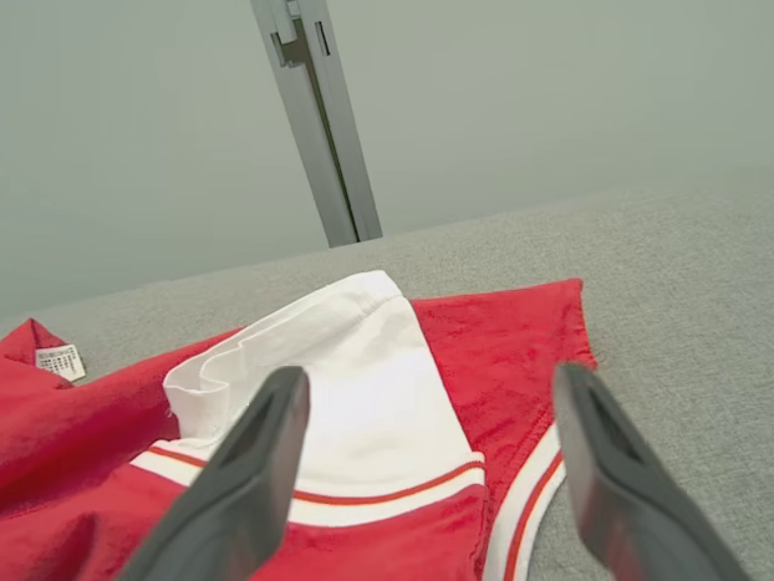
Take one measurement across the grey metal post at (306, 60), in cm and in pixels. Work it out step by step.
Physical span ~ 7.6 cm
Edge pixels: (271, 69), (337, 53)
Span in pixels = sqrt((337 - 271)**2 + (69 - 53)**2) = 68 px
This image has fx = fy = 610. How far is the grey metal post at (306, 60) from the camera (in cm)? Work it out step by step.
Distance = focal length * physical span / span in pixels = 610 * 7.6 / 68 = 68.2 cm
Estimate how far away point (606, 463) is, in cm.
8.6
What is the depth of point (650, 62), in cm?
68.2
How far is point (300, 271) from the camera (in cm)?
45.9
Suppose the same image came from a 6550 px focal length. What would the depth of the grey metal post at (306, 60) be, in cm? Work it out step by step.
Distance = focal length * physical span / span in pixels = 6550 * 7.6 / 68 = 732.1 cm
